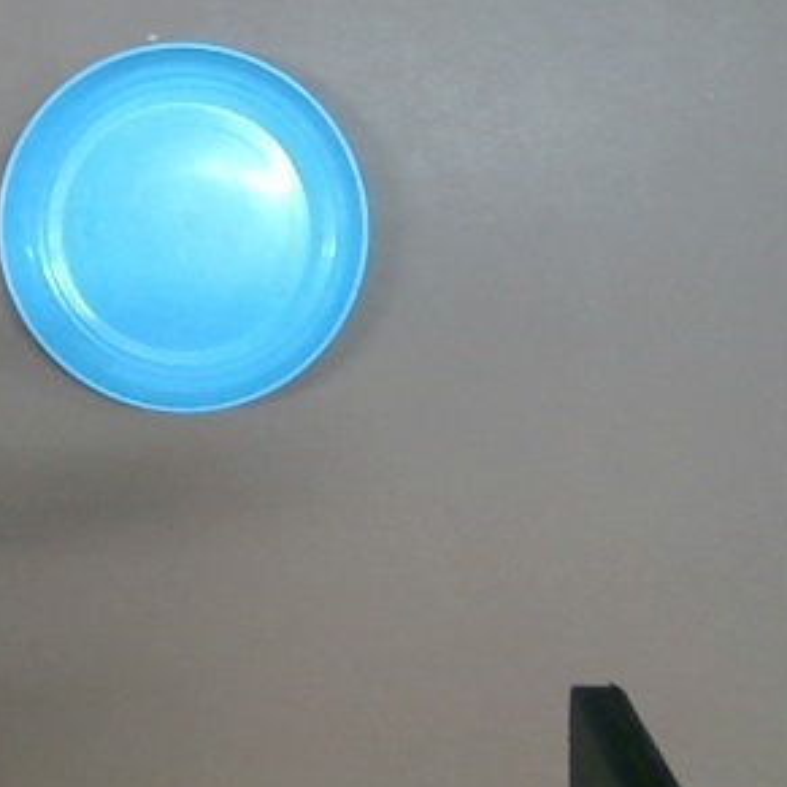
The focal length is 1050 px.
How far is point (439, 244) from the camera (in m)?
0.590
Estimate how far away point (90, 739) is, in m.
0.610
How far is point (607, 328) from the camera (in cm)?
60.2
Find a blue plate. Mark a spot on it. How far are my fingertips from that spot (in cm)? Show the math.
Where the fingertips would meet: pixel (262, 707), depth ≈ 16.4 cm
Blue plate: pixel (182, 198), depth ≈ 57.5 cm
Forward = object depth − fingertip depth = 57.5 − 16.4 = 41.1 cm
Right of the fingertips ≈ -7.1 cm
Down from the fingertips ≈ -13.0 cm
Straight-line distance = √(forward² + right² + down²) = √(41.1² + (-7.1)² + (-13.0)²) = 43.7 cm
